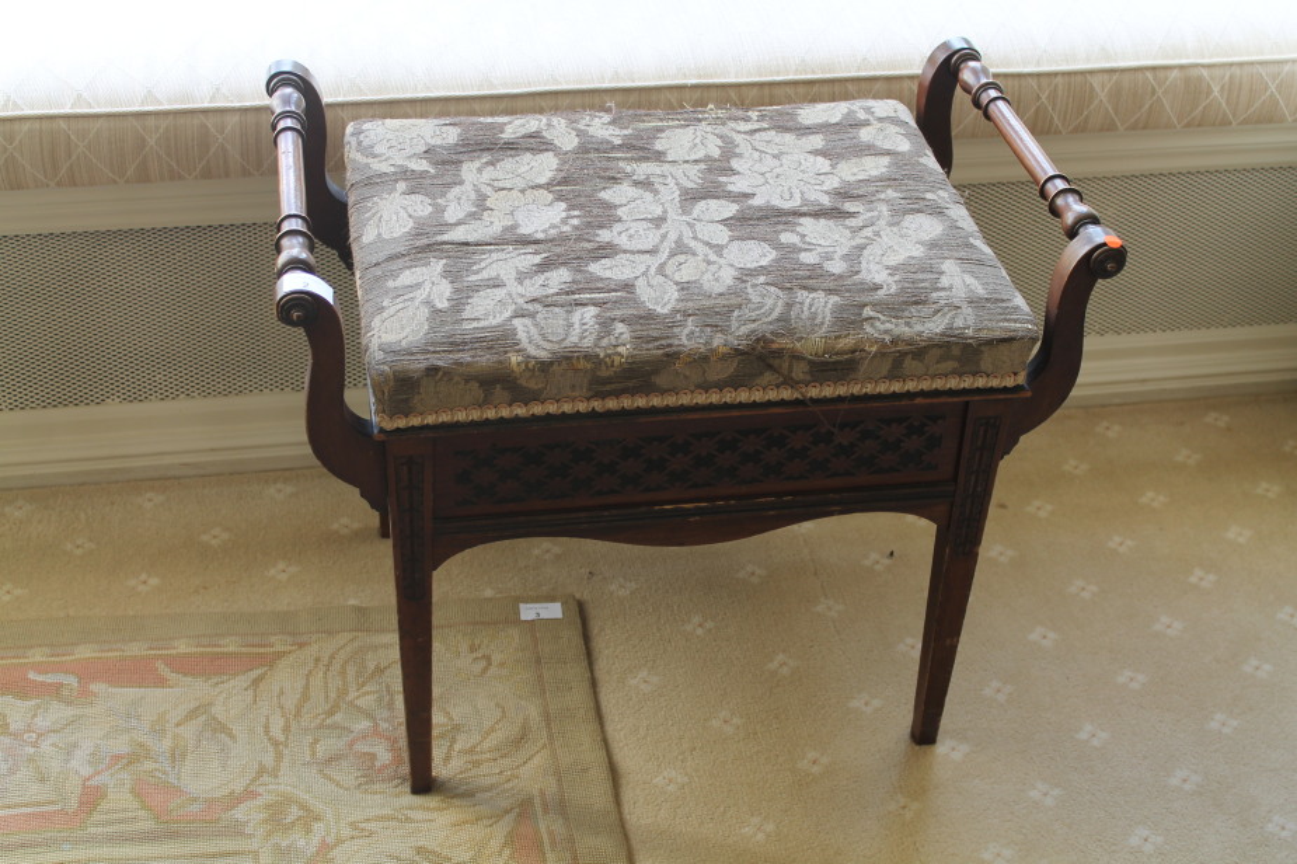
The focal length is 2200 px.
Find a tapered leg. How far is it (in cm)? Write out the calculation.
Location: (414, 609)
Endpoints: (408, 457), (422, 791)
Size in the image = √((422 - 408)² + (791 - 457)²) = 334 px
Real size ≈ 26.3 cm
Depth = focal length · real size / size in the image = 2200 · 26.3 / 334 = 173.2 cm
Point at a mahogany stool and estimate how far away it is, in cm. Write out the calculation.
Location: (673, 327)
Endpoints: (281, 313), (1080, 334)
Size in the image = √((1080 - 281)² + (334 - 313)²) = 799 px
Real size ≈ 62.2 cm
Depth = focal length · real size / size in the image = 2200 · 62.2 / 799 = 171.3 cm
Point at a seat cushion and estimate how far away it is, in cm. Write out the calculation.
Location: (665, 262)
Endpoints: (356, 257), (1001, 268)
Size in the image = √((1001 - 356)² + (268 - 257)²) = 645 px
Real size ≈ 49.8 cm
Depth = focal length · real size / size in the image = 2200 · 49.8 / 645 = 169.9 cm
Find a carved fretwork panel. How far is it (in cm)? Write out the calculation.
Location: (694, 462)
Endpoints: (438, 483), (955, 445)
Size in the image = √((955 - 438)² + (483 - 445)²) = 518 px
Real size ≈ 40.5 cm
Depth = focal length · real size / size in the image = 2200 · 40.5 / 518 = 172.0 cm
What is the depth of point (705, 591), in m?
2.114
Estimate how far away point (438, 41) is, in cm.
208.9
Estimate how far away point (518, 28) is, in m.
2.119
